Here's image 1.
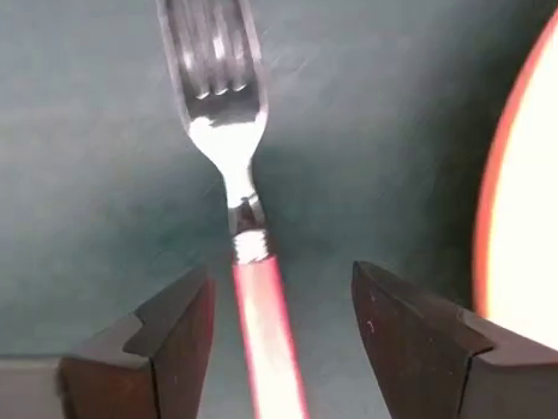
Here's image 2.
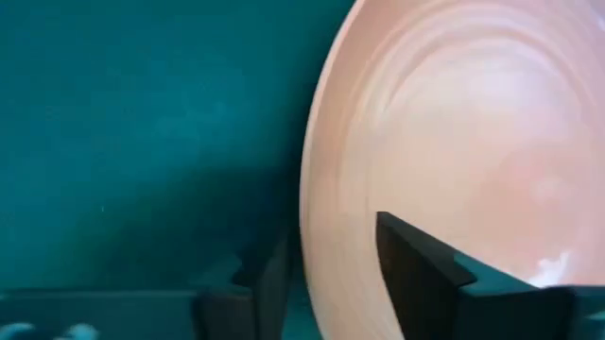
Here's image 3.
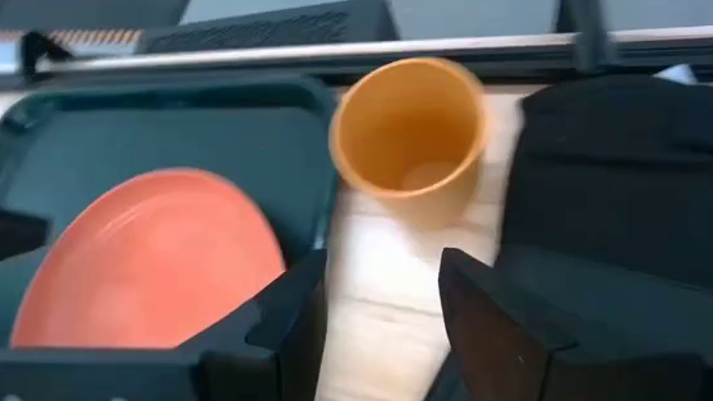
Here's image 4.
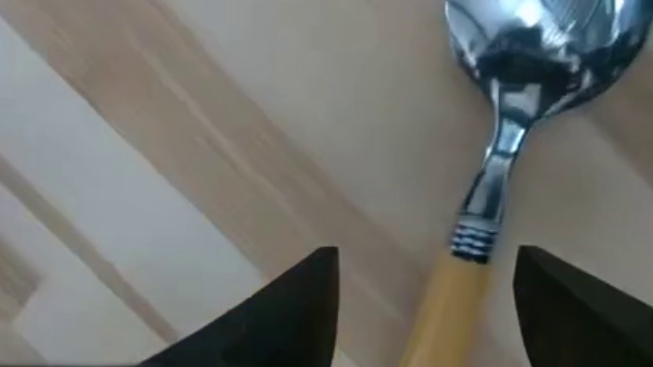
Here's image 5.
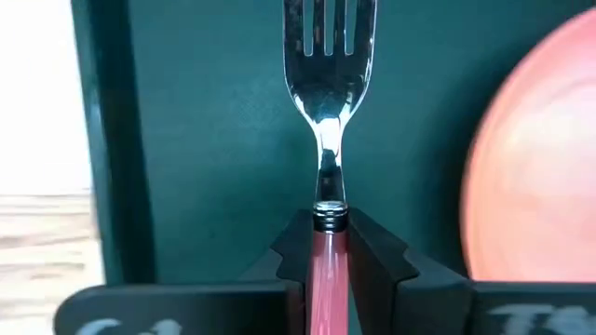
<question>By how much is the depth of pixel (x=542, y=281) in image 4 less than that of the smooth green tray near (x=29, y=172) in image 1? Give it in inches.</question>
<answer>1.6in</answer>
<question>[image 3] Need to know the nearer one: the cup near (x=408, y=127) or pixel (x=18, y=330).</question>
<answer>the cup near (x=408, y=127)</answer>
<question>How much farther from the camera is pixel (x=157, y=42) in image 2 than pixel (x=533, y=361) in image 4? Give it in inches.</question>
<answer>1.0in</answer>
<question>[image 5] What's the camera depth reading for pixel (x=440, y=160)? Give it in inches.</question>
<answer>7.8in</answer>
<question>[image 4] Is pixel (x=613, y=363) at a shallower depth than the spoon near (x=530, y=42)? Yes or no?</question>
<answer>yes</answer>
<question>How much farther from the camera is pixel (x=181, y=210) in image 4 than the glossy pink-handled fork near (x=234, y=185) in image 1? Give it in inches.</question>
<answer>0.9in</answer>
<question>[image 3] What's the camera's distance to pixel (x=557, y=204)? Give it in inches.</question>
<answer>10.4in</answer>
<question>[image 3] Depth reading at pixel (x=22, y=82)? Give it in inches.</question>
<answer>20.4in</answer>
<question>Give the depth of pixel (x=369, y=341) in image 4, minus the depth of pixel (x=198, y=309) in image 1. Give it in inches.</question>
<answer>2.5in</answer>
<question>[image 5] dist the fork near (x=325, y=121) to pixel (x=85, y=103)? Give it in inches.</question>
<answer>5.9in</answer>
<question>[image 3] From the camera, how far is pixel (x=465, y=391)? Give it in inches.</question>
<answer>9.7in</answer>
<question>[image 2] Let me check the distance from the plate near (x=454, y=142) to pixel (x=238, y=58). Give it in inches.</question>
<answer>4.0in</answer>
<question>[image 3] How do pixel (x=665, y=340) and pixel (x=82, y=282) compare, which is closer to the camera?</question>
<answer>pixel (x=665, y=340)</answer>
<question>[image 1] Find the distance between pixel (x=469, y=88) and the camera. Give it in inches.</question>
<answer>5.5in</answer>
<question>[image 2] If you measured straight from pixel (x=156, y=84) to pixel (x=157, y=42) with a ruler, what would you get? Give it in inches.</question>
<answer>0.7in</answer>
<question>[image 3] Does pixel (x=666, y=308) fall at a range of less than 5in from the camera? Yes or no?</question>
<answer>no</answer>
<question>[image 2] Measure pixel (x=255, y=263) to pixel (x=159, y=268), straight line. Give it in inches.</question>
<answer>2.6in</answer>
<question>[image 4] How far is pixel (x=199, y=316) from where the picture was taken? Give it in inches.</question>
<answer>6.3in</answer>
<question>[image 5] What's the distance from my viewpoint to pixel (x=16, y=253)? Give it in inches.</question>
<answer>6.9in</answer>
